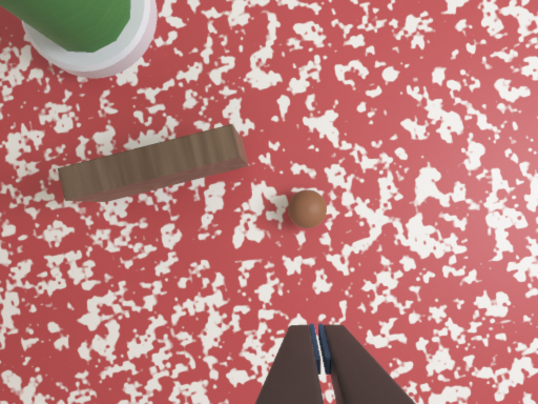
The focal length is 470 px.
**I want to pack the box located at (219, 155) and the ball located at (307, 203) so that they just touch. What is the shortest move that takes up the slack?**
Approximately 4 cm.

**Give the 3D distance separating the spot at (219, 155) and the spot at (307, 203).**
Approximately 7 cm.

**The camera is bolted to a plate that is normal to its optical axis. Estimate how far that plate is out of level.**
Approximately 2°.

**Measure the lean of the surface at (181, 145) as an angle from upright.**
Approximately 90°.

